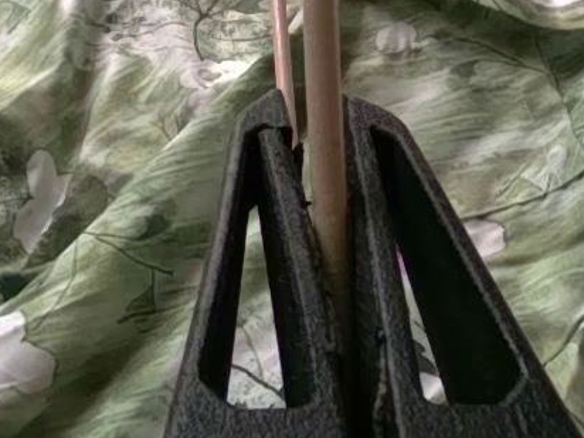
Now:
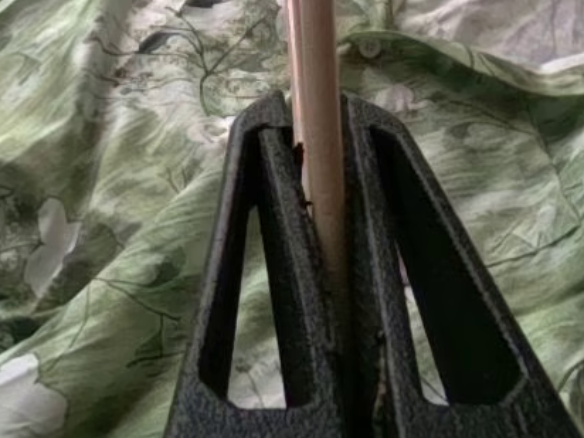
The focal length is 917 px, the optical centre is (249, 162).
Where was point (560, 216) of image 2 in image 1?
[571, 157]
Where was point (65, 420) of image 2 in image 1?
[54, 379]
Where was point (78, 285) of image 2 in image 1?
[68, 239]
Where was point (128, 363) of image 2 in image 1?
[119, 319]
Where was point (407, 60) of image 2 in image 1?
out of view
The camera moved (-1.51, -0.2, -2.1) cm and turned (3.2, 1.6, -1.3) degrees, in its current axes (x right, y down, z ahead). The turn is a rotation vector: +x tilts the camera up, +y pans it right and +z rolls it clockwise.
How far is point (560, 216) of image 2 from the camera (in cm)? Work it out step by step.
Same point in image 1: (571, 157)
Lens distortion: small
Without the rotation = (571, 157) rotated by (-3.2, -1.6, 1.3) degrees = (542, 215)
Parallax in x = 542 − 560 = -18 px
Pixels from centre = 542 − 249 = 293 px
Depth = (focal length × move right − pixels from centre × move ahead) ÷ parallax = (917 × (-1.51) − 293 × (-2.1)) ÷ (-18) = (-1384.67 − (-615.3)) ÷ (-18) = -769.37 ÷ (-18) = 42.7 cm
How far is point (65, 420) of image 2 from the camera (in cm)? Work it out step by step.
Same point in image 1: (54, 379)
Lens distortion: small
Without the rotation = (54, 379) rotated by (-3.2, -1.6, 1.3) degrees = (18, 431)
Parallax in x = 18 − 65 = -47 px
Pixels from centre = 18 − 249 = -231 px
Depth = (focal length × move right − pixels from centre × move ahead) ÷ parallax = (917 × (-1.51) − (-231) × (-2.1)) ÷ (-47) = (-1384.67 − 485.1) ÷ (-47) = -1869.77 ÷ (-47) = 39.8 cm
